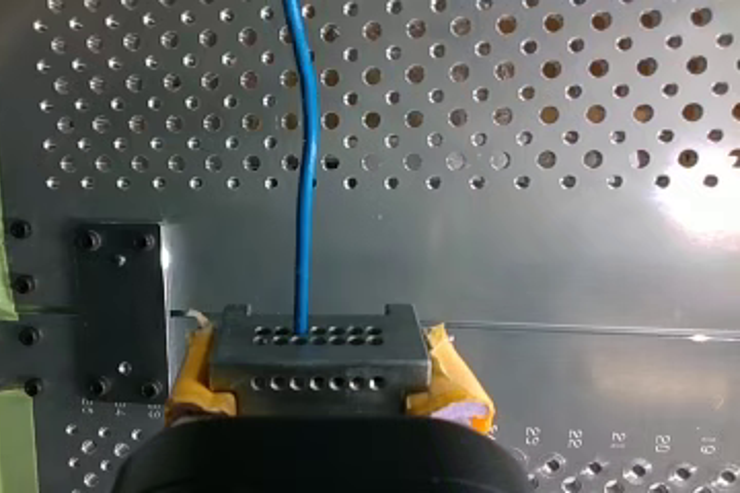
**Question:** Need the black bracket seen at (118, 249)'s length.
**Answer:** ~9.7 cm

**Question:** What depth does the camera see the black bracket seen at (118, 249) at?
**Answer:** ~32.7 cm

